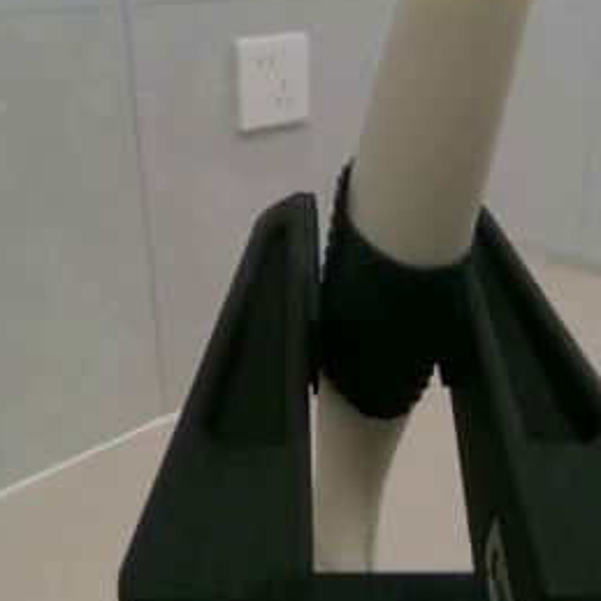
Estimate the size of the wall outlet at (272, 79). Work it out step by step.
Actual size ≈ 8.5 cm
Endpoints: (270, 36), (275, 124)
Size in pixels = √((275 - 270)² + (124 - 36)²) = 88 px
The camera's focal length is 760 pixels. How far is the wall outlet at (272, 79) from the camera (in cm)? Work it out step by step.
Distance = focal length · actual size / size in pixels = 760 · 8.5 / 88 = 73.4 cm
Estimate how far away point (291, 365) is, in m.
0.090
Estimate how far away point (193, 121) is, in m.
0.699
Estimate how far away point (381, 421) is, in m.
0.109
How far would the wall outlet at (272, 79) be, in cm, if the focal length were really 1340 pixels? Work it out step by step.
Distance = focal length · actual size / size in pixels = 1340 · 8.5 / 88 = 129.4 cm
